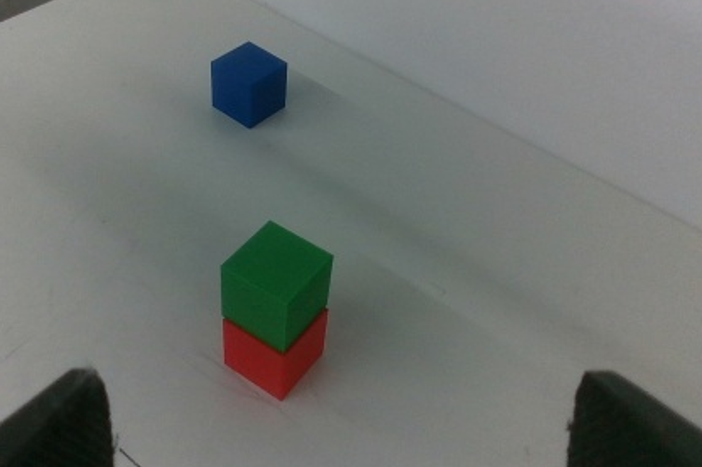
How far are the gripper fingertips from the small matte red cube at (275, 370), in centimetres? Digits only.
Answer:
37.8
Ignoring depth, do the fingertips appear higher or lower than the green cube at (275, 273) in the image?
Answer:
Lower.
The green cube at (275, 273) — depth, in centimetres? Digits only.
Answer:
45.7
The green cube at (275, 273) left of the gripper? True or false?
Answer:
True.
